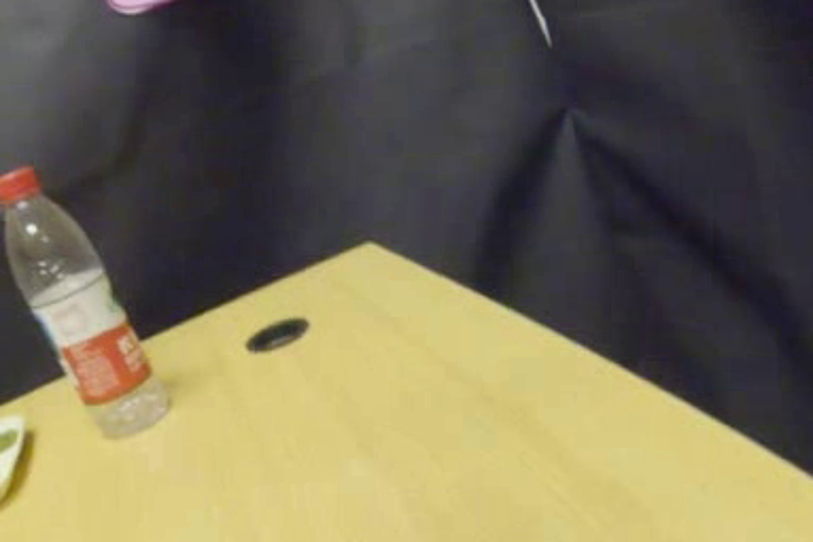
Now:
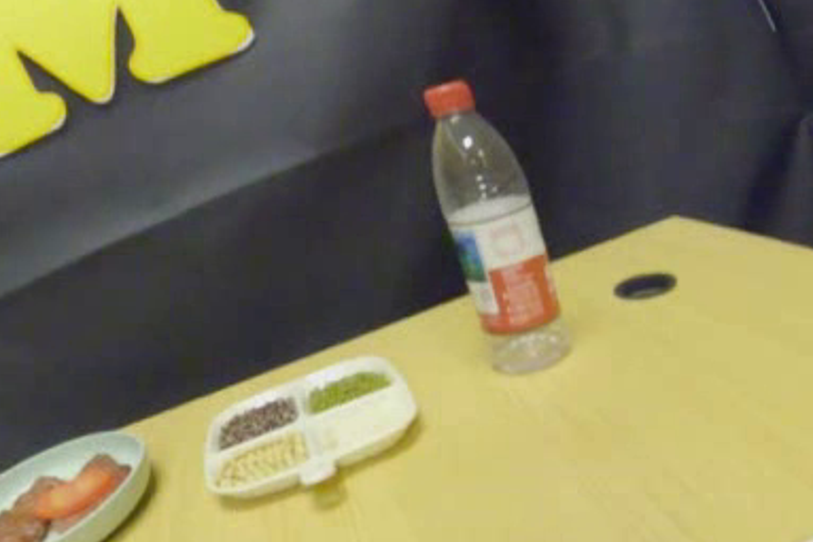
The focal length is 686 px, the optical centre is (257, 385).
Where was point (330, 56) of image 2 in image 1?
[30, 106]
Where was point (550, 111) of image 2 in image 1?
[269, 135]
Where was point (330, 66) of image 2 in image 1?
[30, 117]
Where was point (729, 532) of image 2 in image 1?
out of view
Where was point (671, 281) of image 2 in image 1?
[305, 328]
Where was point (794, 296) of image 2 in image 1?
[412, 348]
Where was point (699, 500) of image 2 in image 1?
out of view
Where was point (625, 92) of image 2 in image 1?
[349, 107]
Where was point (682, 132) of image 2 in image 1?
[417, 144]
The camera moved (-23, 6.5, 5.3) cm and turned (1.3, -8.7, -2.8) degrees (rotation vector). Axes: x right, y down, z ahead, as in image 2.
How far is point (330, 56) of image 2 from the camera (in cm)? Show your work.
Same point in image 1: (30, 106)
Lens distortion: too large to triangulate
Estimated depth ≈ 71.9 cm
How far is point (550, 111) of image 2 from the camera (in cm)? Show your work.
Same point in image 1: (269, 135)
Lens distortion: too large to triangulate
Estimated depth ≈ 75.4 cm
